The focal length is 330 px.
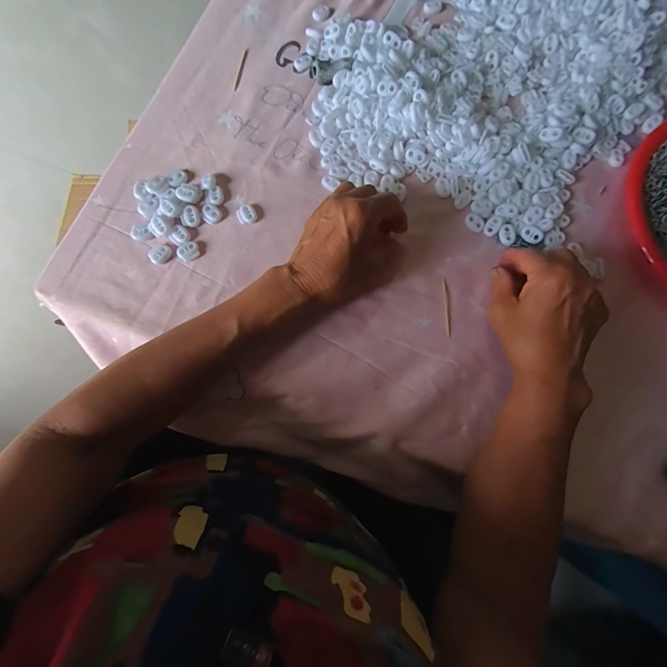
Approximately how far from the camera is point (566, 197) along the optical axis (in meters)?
0.362

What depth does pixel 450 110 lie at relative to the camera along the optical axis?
0.360 m

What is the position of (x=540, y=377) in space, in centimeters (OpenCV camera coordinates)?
(16.9, 3.6, 26.7)

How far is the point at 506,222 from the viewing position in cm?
35.1

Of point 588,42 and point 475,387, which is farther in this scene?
point 588,42

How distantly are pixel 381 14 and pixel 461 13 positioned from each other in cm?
10.0

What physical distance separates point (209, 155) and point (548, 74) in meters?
0.411

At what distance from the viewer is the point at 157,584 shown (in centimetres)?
17.8

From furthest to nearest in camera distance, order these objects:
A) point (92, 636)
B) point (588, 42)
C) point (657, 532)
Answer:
point (588, 42)
point (657, 532)
point (92, 636)

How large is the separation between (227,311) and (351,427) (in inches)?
6.15

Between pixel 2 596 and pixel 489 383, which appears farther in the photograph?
pixel 489 383

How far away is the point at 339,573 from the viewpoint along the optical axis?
0.214m

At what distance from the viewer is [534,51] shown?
393mm

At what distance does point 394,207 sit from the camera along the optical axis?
11.52 inches

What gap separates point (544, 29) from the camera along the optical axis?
392 millimetres

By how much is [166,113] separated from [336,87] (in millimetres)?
195

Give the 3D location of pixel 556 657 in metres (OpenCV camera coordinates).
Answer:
(0.515, 0.745, 0.752)

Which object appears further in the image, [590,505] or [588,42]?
[588,42]

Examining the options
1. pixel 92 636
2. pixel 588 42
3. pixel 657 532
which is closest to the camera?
pixel 92 636

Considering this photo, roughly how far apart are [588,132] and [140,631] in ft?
1.848

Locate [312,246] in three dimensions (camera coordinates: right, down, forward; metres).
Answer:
(-0.018, -0.076, 0.284)

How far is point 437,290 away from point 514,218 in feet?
0.388

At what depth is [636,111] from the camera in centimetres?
37.8
